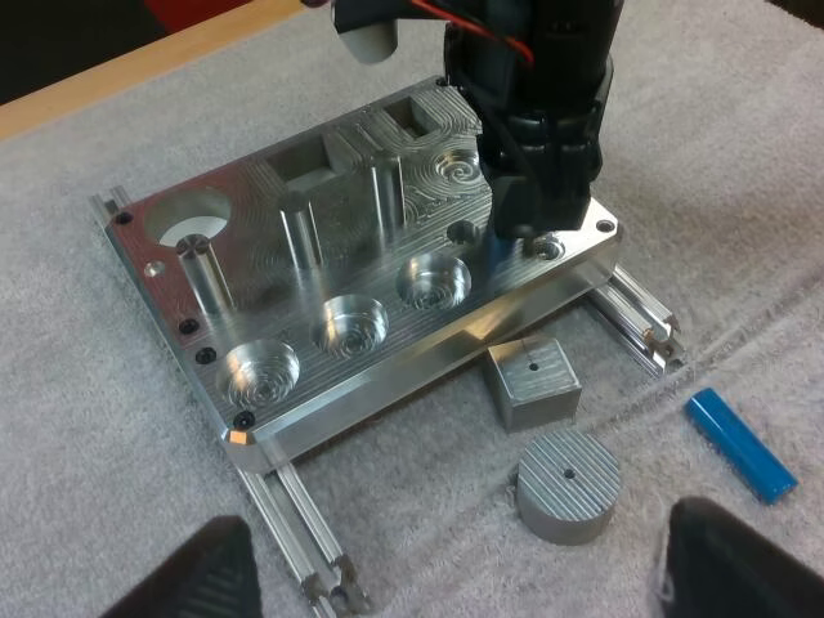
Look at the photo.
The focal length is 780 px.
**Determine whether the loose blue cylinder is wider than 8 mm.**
yes

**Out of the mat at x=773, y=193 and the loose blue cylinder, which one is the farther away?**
Given the mat and the loose blue cylinder, the farther one from the lens is the mat.

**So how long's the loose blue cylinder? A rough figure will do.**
Lengthwise, the loose blue cylinder comes in at around 65 mm.

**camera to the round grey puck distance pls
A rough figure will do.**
The depth of the round grey puck is 379 mm.

